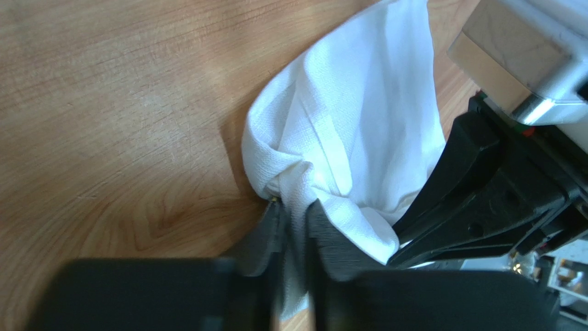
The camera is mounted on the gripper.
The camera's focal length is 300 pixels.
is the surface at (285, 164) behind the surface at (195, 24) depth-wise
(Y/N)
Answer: Y
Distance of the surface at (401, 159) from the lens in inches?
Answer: That's 8.8 inches.
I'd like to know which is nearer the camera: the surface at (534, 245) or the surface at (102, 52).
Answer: It's the surface at (102, 52).
